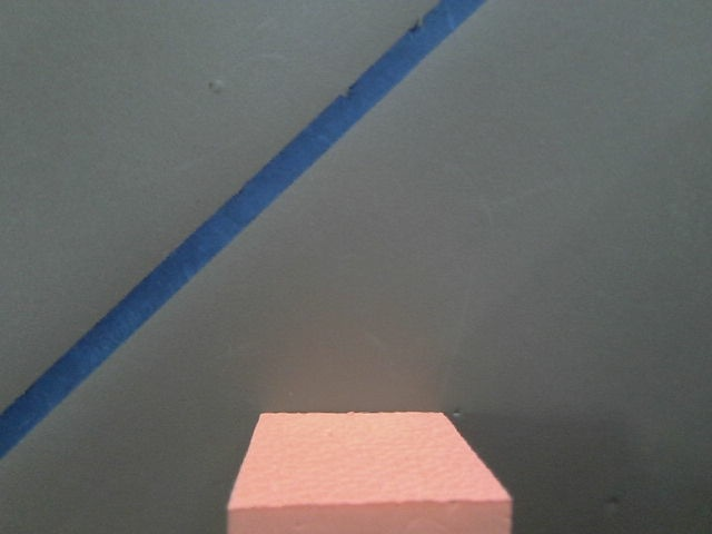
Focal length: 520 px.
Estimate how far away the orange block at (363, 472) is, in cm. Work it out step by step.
True size ≈ 6.0 cm
Edges: (238, 472), (492, 472)
Apparent size = 492 - 238 = 254 px
Depth = focal length × true size / apparent size = 520 × 6.0 / 254 = 12.3 cm
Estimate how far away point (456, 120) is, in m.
0.17
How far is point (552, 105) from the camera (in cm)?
17.0
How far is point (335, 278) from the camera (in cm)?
16.4
